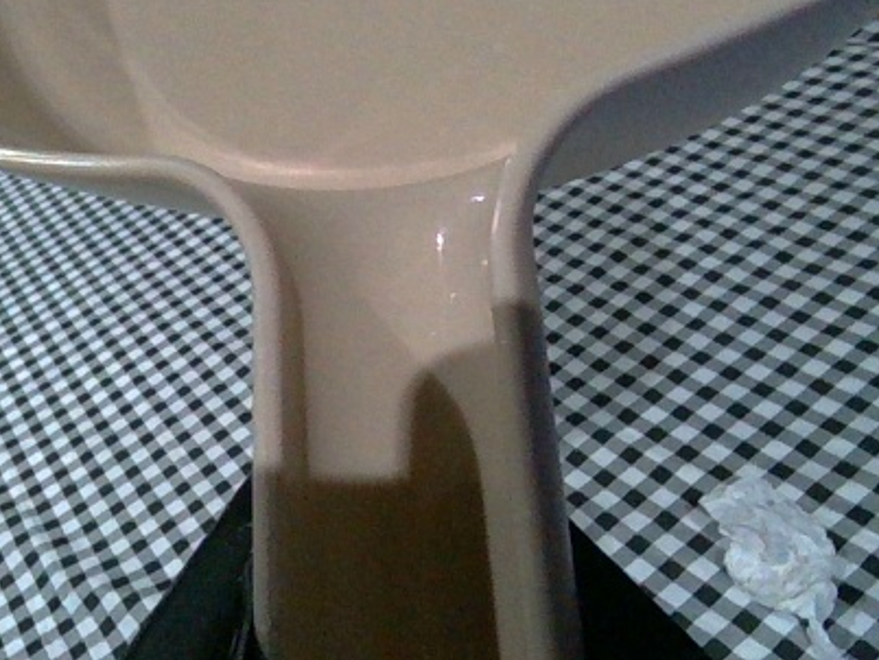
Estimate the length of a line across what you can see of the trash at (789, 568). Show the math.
True span ≈ 4.7 cm
Endpoints: (749, 597), (829, 540)
Span in pixels = sqrt((829 - 749)^2 + (597 - 540)^2) = 98 px
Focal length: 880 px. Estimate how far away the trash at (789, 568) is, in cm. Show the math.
Distance from the camera = focal length * true span / span in pixels = 880 * 4.7 / 98 = 42.2 cm
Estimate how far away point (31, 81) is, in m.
0.184
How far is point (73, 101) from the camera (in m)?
0.183
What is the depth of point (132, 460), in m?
0.614
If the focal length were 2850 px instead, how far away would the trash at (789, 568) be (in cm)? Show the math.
Distance from the camera = focal length * true span / span in pixels = 2850 * 4.7 / 98 = 136.7 cm
